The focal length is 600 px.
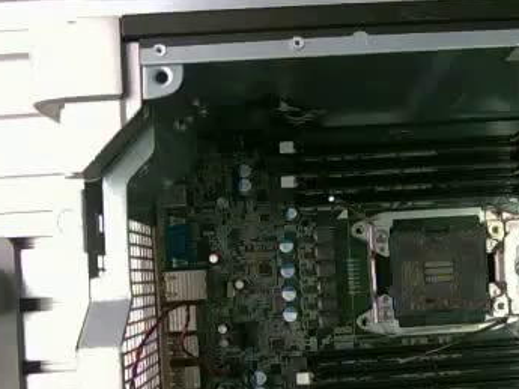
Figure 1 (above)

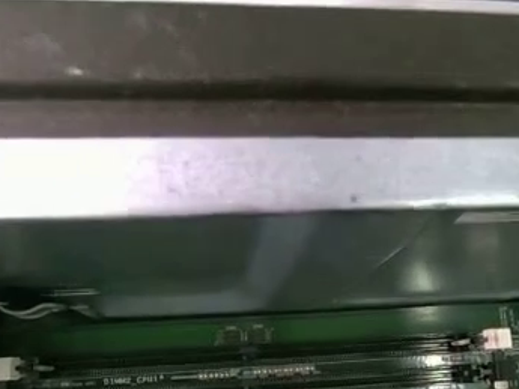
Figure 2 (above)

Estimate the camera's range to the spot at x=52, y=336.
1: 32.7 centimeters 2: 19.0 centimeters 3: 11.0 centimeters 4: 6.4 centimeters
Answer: 2
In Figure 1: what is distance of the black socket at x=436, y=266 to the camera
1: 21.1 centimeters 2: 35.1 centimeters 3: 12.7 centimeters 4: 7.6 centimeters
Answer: 2
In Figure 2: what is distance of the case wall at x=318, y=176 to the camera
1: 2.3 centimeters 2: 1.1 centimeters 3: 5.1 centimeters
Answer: 3
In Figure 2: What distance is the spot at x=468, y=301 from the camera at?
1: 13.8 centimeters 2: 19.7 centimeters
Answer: 2
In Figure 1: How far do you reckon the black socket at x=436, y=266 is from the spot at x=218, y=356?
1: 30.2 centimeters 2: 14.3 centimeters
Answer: 2
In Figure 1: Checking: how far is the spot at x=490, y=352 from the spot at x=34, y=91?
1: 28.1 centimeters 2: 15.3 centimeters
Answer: 1
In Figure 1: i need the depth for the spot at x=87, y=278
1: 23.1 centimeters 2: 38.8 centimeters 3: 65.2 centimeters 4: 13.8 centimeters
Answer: 1
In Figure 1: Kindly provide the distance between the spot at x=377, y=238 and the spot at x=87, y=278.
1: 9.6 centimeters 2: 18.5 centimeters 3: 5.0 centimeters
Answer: 2
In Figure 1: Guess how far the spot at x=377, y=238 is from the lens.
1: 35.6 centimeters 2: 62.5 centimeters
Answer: 1
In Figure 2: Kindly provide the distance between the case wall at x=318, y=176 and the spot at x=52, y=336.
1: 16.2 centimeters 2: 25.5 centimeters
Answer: 1
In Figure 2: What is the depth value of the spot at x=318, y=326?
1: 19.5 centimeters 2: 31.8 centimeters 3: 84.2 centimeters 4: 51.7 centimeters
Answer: 1
